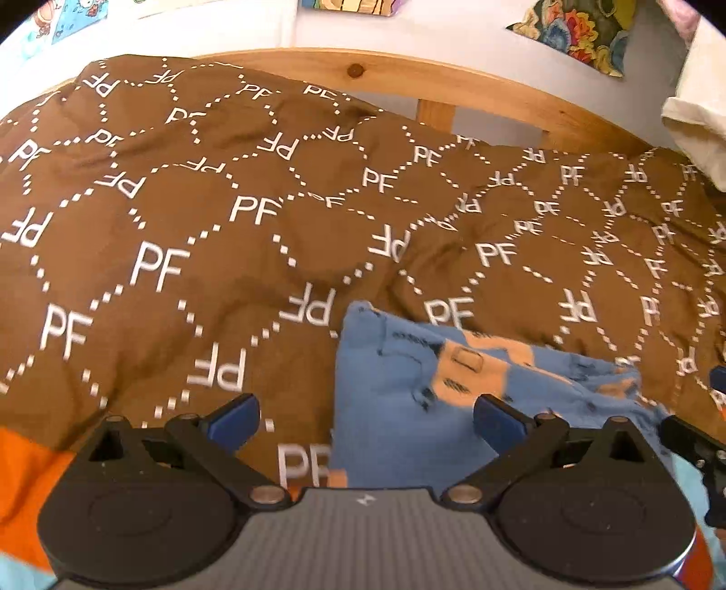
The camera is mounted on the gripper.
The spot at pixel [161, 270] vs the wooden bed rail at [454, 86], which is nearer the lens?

the spot at pixel [161, 270]

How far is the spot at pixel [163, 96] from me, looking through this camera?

about 21.6 centimeters

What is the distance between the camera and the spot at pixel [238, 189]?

about 21.5 centimeters

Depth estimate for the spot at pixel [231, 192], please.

about 21.0 centimeters

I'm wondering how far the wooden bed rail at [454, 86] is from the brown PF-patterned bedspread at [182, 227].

about 36.1 centimeters

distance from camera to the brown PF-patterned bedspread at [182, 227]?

about 18.2 centimeters

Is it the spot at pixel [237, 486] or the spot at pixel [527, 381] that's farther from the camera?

the spot at pixel [527, 381]

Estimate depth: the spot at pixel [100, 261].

about 14.9 centimeters

